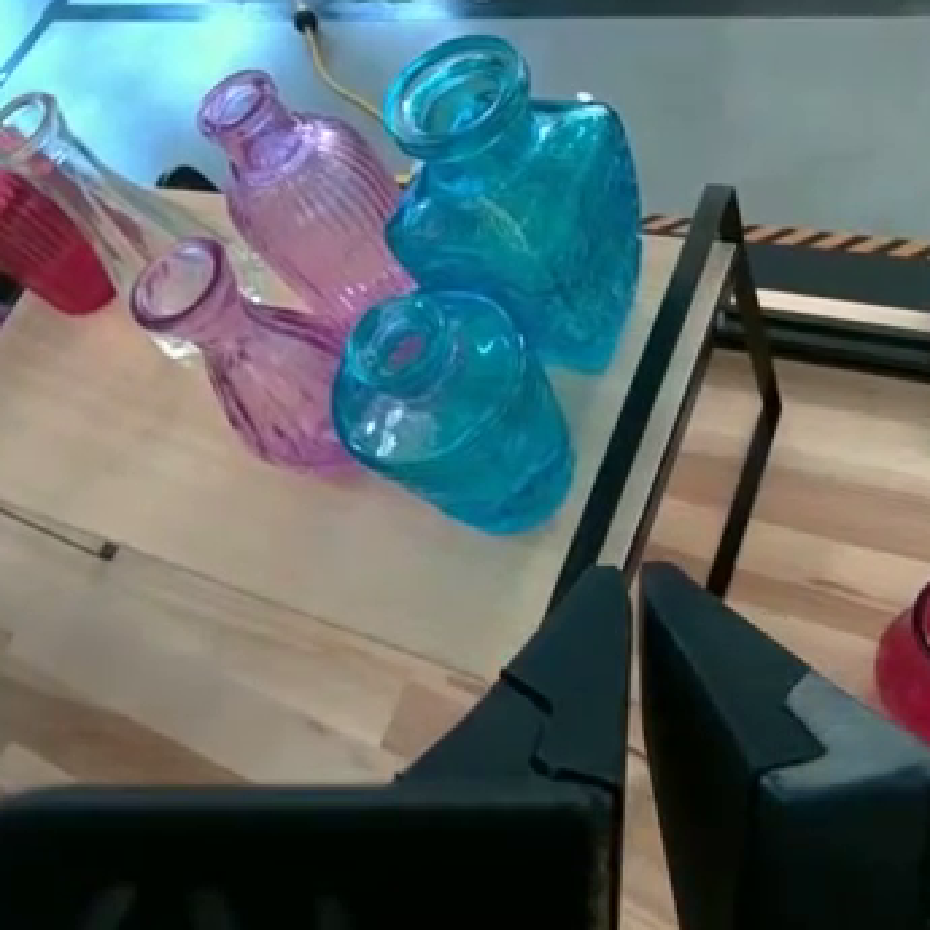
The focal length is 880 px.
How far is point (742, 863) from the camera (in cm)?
6.5
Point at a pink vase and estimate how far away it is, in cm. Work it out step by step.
Location: (308, 179)
Edges: (252, 244), (362, 140)
Apparent size = sqrt((362 - 252)**2 + (244 - 140)**2) = 151 px
Real size ~ 5.6 cm
Distance from the camera = focal length * real size / apparent size = 880 * 5.6 / 151 = 32.6 cm
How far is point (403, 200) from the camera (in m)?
0.29
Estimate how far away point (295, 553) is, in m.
0.36
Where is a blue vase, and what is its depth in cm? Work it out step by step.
Location: (518, 208)
Edges: (461, 287), (574, 100)
Apparent size = sqrt((574 - 461)**2 + (287 - 100)**2) = 218 px
Real size ~ 6.9 cm
Distance from the camera = focal length * real size / apparent size = 880 * 6.9 / 218 = 27.9 cm
